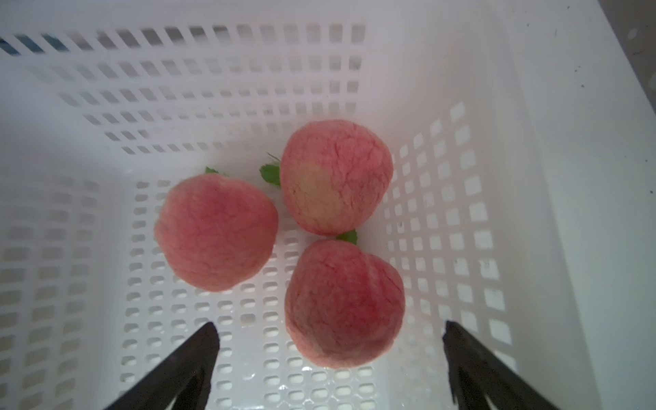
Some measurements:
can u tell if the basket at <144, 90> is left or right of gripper left
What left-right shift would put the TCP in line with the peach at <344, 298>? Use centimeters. right by 0.6
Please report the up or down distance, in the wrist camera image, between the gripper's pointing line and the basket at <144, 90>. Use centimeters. up by 8.3
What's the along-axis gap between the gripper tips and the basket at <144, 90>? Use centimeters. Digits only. 7.6
